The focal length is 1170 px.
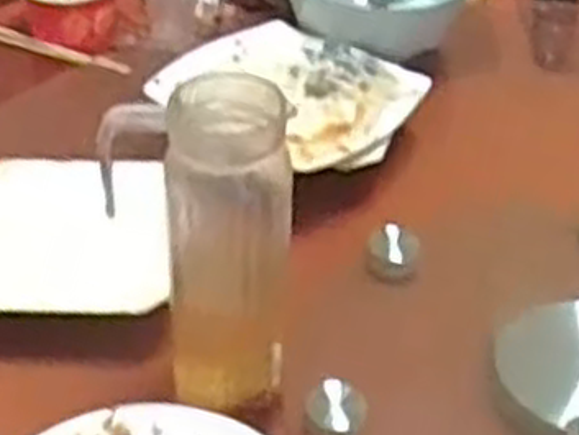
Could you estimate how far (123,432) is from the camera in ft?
2.63

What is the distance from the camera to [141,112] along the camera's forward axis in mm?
794

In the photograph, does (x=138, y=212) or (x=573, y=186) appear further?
(x=573, y=186)

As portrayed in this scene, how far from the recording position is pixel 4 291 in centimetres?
91.7

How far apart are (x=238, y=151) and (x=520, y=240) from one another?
38.6cm

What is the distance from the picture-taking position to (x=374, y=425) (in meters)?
0.87

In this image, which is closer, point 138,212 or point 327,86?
point 138,212

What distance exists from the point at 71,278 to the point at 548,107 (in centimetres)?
61.5

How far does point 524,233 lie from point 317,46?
31.4 centimetres

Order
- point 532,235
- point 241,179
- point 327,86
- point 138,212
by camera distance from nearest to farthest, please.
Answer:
point 241,179 < point 138,212 < point 532,235 < point 327,86

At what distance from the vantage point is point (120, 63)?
1285 millimetres

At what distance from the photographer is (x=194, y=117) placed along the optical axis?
0.77m

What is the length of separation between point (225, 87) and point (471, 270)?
35.4 centimetres

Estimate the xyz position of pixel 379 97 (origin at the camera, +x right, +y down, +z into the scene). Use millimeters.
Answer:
(90, -119, 1167)

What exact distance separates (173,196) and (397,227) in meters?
0.29

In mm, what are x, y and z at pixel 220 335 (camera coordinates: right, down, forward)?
(-48, 82, 819)

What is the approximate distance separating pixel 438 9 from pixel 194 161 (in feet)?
1.83

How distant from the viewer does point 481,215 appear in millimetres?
1081

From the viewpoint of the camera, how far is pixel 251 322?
813mm

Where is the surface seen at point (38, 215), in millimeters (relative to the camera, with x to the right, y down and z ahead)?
(-205, -1, 968)

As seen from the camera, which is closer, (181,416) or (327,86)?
(181,416)

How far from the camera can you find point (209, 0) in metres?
1.39

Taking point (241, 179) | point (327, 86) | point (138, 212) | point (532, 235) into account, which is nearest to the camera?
point (241, 179)
